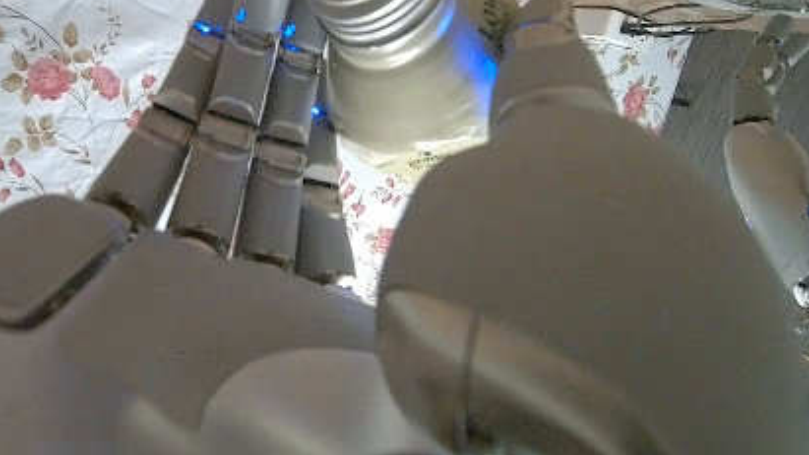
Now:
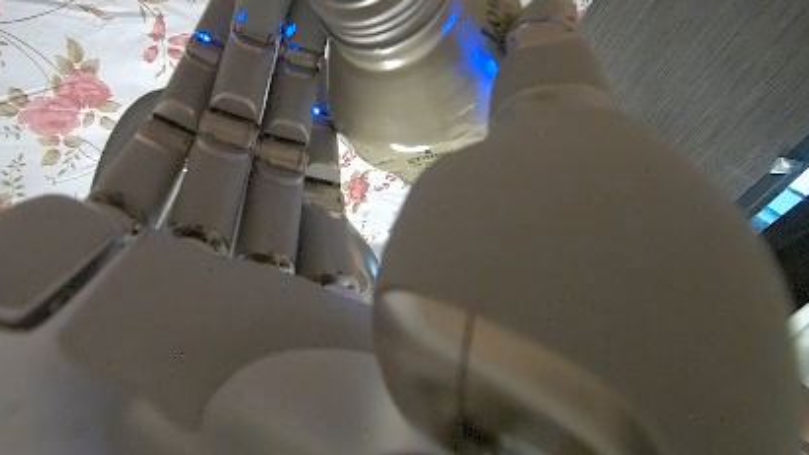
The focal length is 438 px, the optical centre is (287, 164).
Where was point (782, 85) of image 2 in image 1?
out of view
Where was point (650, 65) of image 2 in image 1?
hidden
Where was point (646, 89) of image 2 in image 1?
hidden
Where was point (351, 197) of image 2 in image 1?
hidden
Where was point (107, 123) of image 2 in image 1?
hidden
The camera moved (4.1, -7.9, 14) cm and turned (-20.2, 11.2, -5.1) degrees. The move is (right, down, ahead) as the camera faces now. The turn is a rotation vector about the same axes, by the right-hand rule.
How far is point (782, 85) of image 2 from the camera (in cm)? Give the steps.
In image 1: out of view, so can't triangulate
Depth by eye ≈ 136.8 cm
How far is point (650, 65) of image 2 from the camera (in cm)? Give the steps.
In image 1: hidden, so can't triangulate
Depth by eye ≈ 163.0 cm
